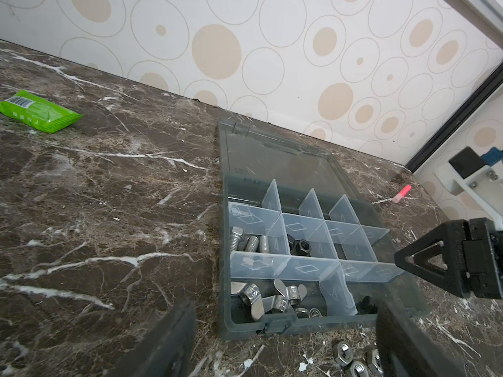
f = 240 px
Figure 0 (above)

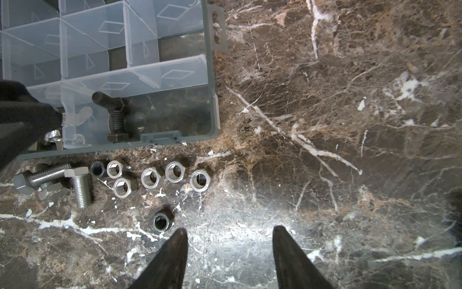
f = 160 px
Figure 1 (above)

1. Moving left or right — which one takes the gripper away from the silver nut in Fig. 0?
Left.
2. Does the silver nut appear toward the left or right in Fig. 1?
Left.
